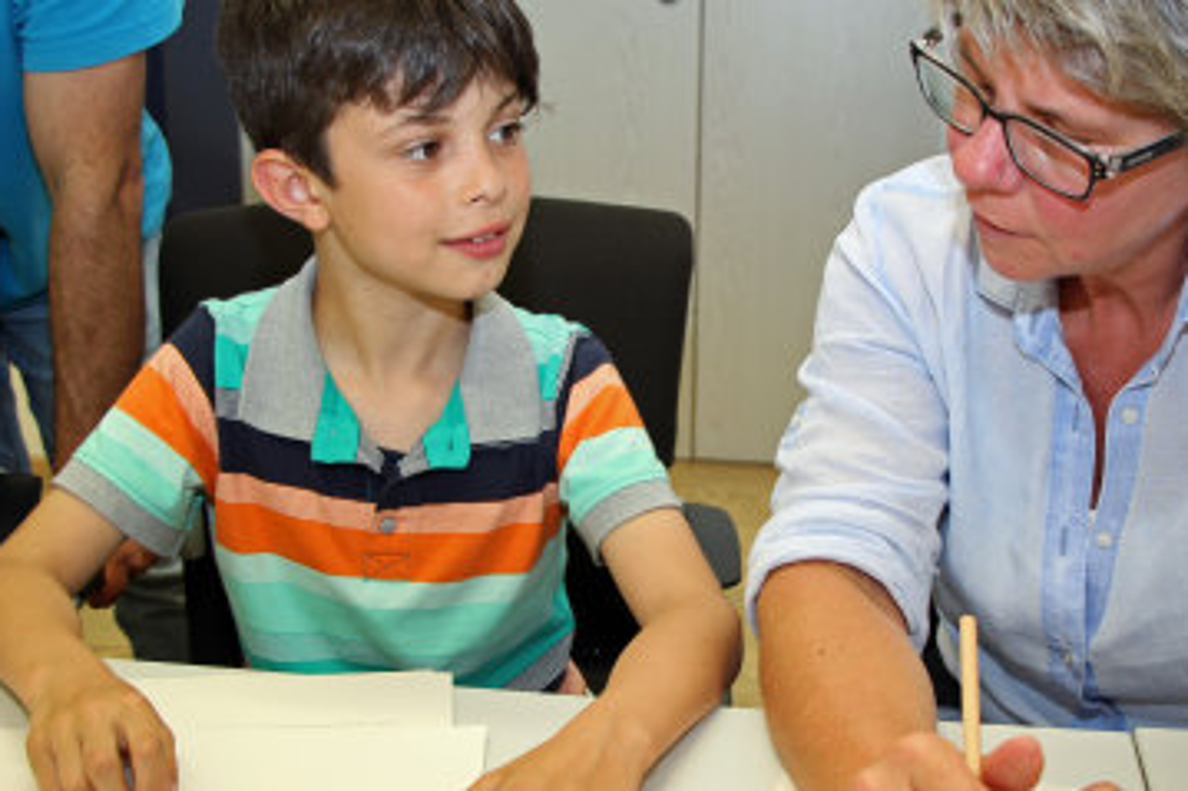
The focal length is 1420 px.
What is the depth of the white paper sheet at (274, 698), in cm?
103.9
